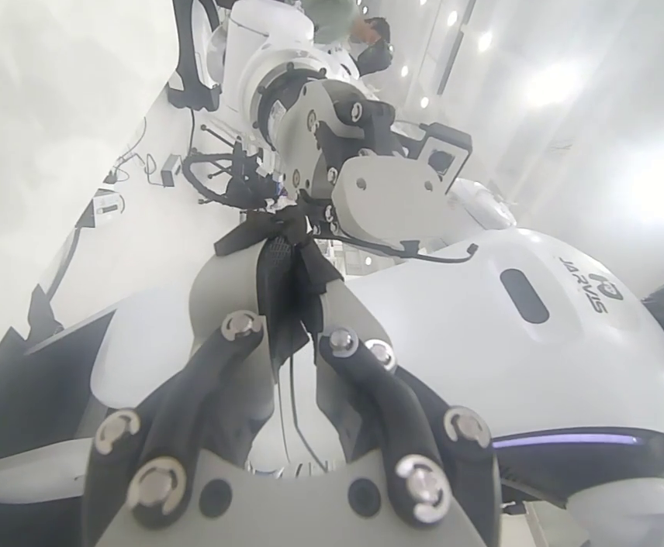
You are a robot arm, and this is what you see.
The depth at the surface at column 612, row 399 is 335 mm.
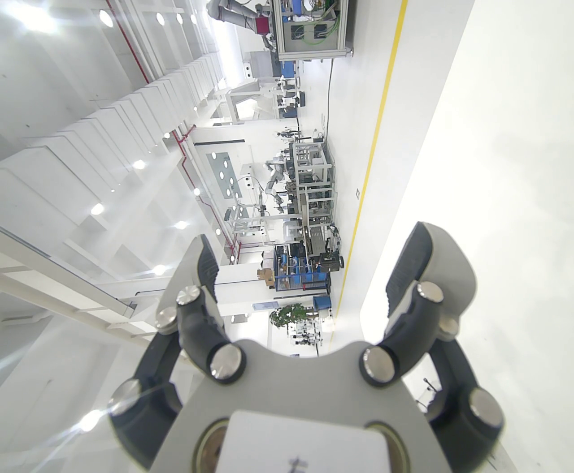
The depth at the surface at column 92, row 434 is 3606 mm.
